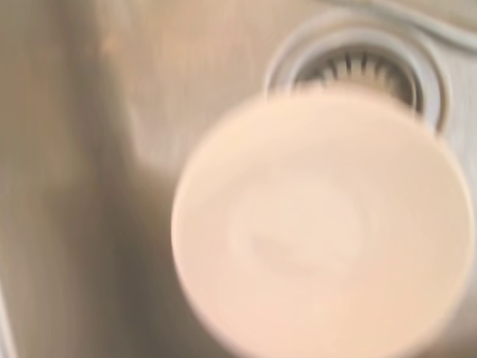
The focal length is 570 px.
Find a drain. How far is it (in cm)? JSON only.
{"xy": [345, 45], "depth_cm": 38.2}
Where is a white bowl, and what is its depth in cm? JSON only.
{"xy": [325, 228], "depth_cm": 30.7}
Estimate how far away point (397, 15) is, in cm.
37.7
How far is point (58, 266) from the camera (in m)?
0.261
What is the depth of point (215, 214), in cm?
30.3
